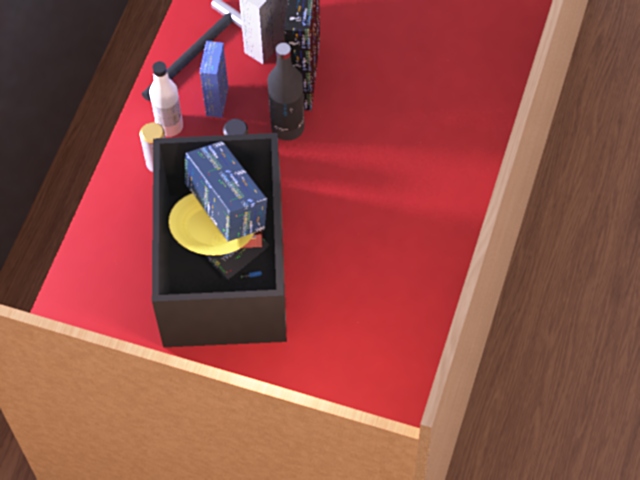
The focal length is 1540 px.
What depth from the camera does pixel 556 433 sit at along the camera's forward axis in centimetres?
379.8

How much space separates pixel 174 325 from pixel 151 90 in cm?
55.2

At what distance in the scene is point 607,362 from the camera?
3.887m

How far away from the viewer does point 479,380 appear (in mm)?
3868

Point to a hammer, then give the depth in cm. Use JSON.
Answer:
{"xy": [200, 43], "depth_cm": 357.3}

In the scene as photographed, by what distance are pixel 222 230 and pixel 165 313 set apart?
8.10 inches

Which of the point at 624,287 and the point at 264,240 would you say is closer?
the point at 264,240

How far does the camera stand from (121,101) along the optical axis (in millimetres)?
4282

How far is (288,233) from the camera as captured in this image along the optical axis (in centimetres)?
335.9

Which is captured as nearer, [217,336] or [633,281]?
[217,336]

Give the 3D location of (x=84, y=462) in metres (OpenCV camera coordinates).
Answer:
(-0.526, 0.497, 3.439)

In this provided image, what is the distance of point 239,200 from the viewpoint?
10.144 ft

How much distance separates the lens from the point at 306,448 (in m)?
2.901

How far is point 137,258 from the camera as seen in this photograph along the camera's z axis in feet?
10.941

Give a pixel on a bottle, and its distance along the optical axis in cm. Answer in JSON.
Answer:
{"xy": [165, 101], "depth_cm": 335.9}

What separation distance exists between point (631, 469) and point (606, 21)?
4.411 feet

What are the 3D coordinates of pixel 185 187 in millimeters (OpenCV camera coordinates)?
(-295, -115, 3378)

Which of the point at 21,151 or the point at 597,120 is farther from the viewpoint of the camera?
the point at 597,120

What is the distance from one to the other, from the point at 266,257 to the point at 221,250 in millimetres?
220
